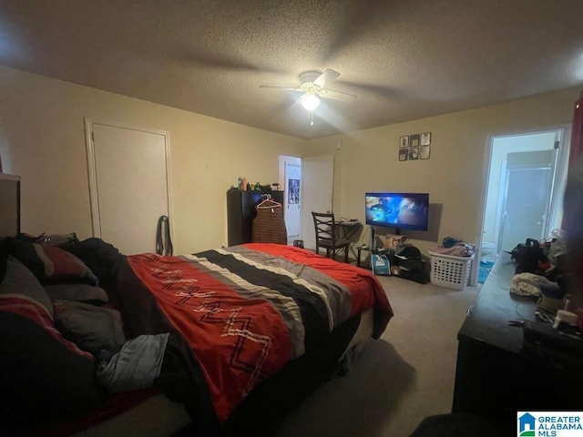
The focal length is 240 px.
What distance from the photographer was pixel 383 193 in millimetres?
3922

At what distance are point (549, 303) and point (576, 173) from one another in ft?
4.45

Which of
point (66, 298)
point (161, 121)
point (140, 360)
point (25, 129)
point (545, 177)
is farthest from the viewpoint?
point (545, 177)

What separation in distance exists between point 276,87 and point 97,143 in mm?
2099

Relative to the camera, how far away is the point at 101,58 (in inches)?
80.7

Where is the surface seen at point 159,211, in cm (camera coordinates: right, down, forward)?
(-176, -9, 327)

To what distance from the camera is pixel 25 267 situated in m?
1.26

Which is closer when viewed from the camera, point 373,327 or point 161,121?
point 373,327

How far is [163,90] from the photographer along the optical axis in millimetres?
2697

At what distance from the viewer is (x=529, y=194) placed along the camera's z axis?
4.05 meters

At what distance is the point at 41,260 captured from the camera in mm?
1370

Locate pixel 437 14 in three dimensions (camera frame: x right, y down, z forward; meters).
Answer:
(0.89, -1.25, 1.49)

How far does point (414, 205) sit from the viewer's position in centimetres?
357

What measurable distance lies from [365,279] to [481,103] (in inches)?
109

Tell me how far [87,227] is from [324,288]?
9.13 feet

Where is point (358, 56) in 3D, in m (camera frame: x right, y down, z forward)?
(0.54, -1.30, 1.96)

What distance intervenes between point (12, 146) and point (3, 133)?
0.12m

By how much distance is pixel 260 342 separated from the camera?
3.69 ft

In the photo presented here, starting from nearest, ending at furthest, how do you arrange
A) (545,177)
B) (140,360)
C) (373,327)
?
1. (140,360)
2. (373,327)
3. (545,177)

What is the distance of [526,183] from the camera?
13.4ft

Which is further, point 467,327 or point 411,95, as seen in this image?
point 411,95

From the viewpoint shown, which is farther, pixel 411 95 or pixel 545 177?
pixel 545 177

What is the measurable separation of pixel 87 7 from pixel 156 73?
32.4 inches
